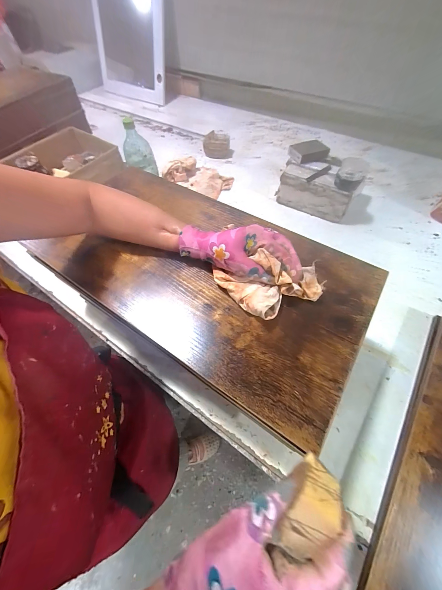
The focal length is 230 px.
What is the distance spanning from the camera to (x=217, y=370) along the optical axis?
0.28 metres

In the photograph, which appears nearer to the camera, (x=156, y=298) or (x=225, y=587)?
(x=225, y=587)

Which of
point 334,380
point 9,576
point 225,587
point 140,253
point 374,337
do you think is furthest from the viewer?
point 374,337

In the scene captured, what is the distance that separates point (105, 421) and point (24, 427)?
5.27 inches

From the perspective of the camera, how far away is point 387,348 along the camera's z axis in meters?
0.48

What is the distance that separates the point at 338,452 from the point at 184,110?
1.40m

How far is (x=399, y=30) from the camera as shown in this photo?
2.161ft

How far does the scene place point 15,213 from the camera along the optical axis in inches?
9.49

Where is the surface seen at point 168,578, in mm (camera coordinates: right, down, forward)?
(-46, 249, 202)

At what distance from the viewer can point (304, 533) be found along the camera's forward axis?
0.18 metres

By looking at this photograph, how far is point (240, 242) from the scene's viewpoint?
0.977ft

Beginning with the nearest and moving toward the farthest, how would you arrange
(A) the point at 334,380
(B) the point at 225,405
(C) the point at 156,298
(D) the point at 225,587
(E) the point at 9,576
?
(E) the point at 9,576, (D) the point at 225,587, (A) the point at 334,380, (C) the point at 156,298, (B) the point at 225,405

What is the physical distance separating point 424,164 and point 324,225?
50.9 centimetres

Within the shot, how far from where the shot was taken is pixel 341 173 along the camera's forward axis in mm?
569

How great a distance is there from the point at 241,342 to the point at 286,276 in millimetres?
102

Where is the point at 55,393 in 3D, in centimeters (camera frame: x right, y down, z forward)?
(-15.5, 9.3, 21.3)

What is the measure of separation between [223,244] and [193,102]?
1.20m

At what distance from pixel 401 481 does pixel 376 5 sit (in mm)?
1085

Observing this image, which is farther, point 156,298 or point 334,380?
point 156,298

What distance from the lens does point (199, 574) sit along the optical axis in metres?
0.19

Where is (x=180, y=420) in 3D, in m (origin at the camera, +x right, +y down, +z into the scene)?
(-0.212, 0.656, 1.192)

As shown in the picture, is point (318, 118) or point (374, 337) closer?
point (374, 337)

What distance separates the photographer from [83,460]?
0.721 feet
